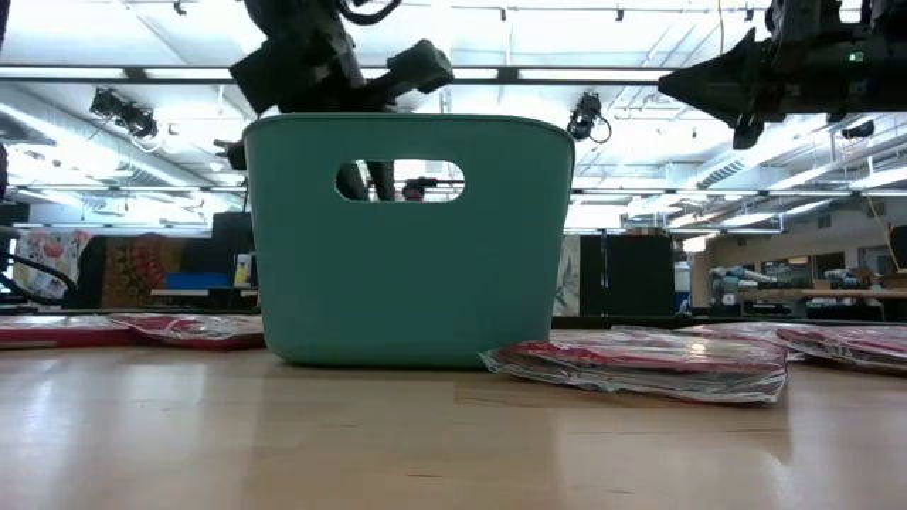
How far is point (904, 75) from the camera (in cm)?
34.2
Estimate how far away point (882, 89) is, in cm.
35.1
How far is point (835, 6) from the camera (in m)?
0.361
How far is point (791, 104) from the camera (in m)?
0.378
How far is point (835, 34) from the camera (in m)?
0.364
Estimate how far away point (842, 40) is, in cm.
36.2
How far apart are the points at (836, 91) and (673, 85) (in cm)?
11.8
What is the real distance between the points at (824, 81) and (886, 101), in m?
0.048
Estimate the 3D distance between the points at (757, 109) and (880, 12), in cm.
10.3
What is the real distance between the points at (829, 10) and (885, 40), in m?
0.045
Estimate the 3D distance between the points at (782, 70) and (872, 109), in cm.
10.7
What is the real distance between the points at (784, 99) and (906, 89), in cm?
7.7
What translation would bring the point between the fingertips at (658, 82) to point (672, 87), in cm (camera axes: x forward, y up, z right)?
-1.4, -0.9, 0.7
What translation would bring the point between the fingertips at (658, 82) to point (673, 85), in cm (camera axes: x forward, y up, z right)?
-1.5, -0.8, 0.8
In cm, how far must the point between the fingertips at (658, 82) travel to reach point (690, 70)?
2.9
